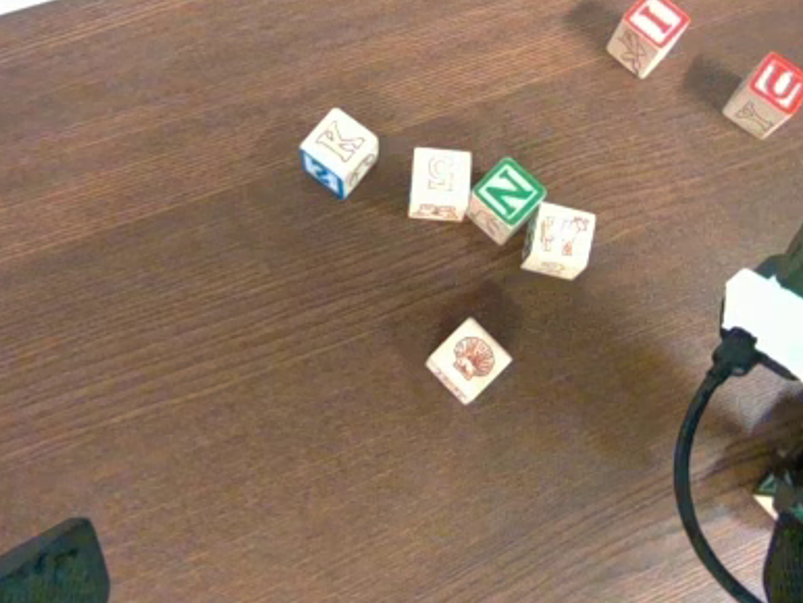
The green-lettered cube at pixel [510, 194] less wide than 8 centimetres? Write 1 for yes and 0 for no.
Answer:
1
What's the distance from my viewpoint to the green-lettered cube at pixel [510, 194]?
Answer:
14.1 inches.
